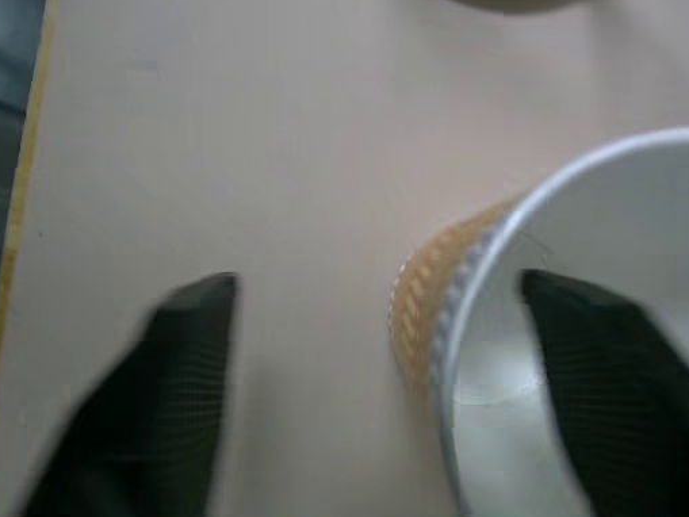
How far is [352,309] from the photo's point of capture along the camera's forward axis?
167mm

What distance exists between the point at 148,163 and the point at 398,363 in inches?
3.85

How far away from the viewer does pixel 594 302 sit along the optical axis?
0.278 feet

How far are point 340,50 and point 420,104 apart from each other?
0.098 ft

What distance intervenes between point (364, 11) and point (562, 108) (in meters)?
0.071

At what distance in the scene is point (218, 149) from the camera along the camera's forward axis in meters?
0.161

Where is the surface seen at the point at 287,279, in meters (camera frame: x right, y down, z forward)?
(-0.017, 0.006, 0.164)

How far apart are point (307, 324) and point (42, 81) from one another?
0.350ft

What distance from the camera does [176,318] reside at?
0.254 feet

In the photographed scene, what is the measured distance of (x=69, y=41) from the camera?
153 mm

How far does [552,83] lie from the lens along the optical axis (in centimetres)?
17.4

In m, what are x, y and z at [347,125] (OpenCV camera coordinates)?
(0.001, -0.041, 0.165)

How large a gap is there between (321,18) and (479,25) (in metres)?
0.051

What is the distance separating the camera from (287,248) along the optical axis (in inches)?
6.46

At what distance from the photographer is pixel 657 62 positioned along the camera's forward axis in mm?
179

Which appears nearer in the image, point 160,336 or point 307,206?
point 160,336

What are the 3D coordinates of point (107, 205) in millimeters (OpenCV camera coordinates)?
(-71, -16, 157)

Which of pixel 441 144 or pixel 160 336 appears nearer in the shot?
pixel 160 336

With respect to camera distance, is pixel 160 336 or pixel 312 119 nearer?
pixel 160 336

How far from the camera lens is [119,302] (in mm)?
159
